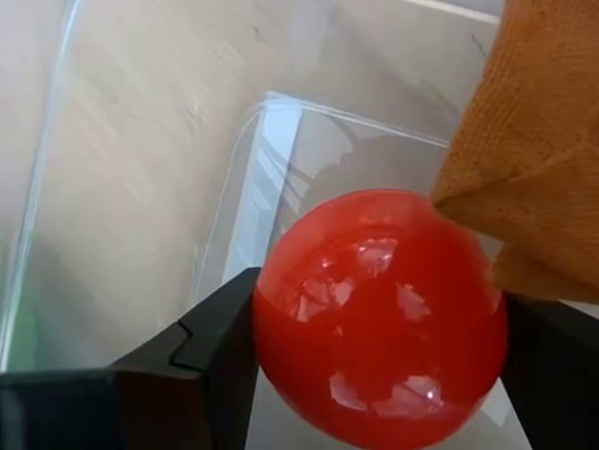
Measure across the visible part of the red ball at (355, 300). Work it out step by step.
True size: about 5.2 cm
Edges: (278, 240), (482, 400)
Apparent size = sqrt((482 - 278)^2 + (400 - 240)^2) = 259 px
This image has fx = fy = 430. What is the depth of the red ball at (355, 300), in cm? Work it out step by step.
Depth = focal length * true size / apparent size = 430 * 5.2 / 259 = 8.6 cm
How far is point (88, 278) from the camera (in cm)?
14.4
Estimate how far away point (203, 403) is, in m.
0.062
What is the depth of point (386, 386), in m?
0.079
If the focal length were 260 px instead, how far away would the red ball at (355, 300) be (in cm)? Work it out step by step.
Depth = focal length * true size / apparent size = 260 * 5.2 / 259 = 5.2 cm
